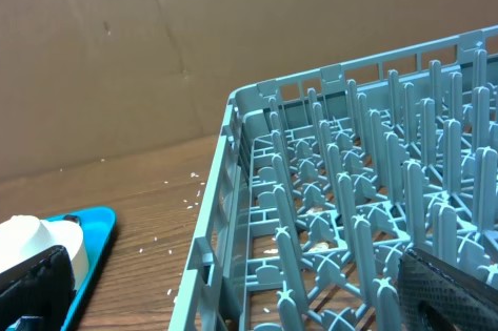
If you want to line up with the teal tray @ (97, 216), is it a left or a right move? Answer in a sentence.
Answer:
Relative to my fingers, the teal tray @ (97, 216) is on my left.
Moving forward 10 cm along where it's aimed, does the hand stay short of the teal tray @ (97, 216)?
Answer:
yes
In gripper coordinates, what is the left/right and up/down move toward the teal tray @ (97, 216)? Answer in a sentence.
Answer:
The in-plane displacement from the gripper axis to the teal tray @ (97, 216) amounts to 19.2 cm left and 22.2 cm down.
